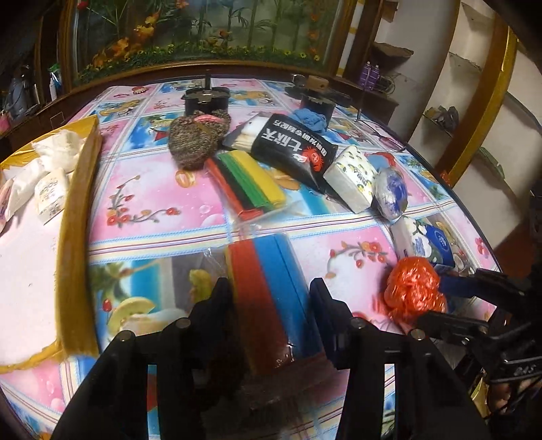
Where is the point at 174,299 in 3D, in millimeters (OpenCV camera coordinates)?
(-63, 47, 120)

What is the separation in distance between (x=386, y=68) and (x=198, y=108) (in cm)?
181.3

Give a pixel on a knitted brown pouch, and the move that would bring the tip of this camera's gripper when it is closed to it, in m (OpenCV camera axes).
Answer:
(196, 138), offset (-0.069, -0.118, 0.042)

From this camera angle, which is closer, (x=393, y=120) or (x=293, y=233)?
(x=293, y=233)

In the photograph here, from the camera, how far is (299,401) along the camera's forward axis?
0.090 m

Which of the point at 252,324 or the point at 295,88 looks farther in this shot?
the point at 295,88

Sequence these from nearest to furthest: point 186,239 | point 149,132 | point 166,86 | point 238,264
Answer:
point 238,264, point 186,239, point 149,132, point 166,86

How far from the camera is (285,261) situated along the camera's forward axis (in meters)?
0.126

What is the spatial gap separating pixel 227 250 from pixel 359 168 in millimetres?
161

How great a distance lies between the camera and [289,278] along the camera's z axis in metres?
0.119

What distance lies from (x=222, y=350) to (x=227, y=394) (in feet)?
0.093

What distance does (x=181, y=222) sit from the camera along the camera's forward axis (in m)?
0.160

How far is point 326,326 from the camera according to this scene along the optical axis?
8.3cm

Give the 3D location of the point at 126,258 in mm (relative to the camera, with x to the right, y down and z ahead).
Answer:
(-109, 23, 129)

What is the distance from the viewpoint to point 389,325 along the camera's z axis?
0.130m

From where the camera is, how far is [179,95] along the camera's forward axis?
0.370m

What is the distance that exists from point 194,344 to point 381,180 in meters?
0.209

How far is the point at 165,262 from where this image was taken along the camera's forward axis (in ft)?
0.442

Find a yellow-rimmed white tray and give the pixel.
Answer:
[79, 237]

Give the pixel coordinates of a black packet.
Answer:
(291, 145)
